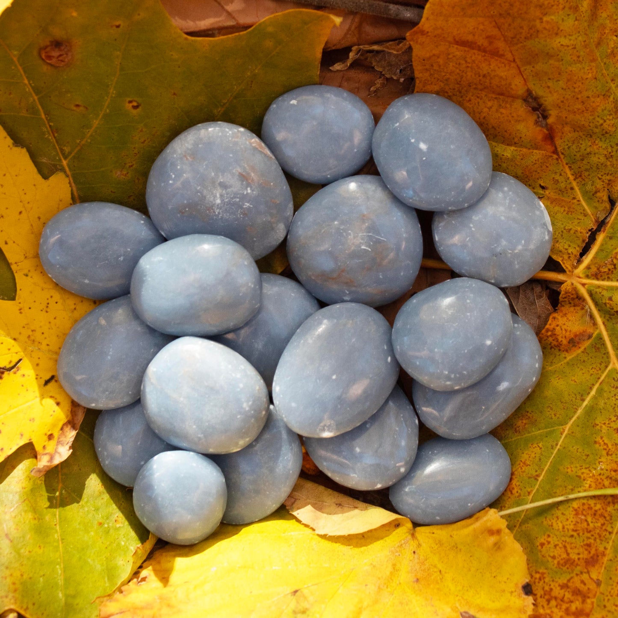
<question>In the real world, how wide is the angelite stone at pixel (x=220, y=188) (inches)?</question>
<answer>1.5 inches.</answer>
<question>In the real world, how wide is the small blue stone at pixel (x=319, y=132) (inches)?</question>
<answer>1.2 inches.</answer>
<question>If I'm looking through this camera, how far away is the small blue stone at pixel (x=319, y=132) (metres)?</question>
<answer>0.240 metres.</answer>
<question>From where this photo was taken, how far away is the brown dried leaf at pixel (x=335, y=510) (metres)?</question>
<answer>0.248 metres.</answer>
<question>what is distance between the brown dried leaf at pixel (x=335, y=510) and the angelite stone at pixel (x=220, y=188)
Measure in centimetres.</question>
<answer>9.5 centimetres.</answer>
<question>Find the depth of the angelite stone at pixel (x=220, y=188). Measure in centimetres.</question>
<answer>23.4 centimetres.</answer>
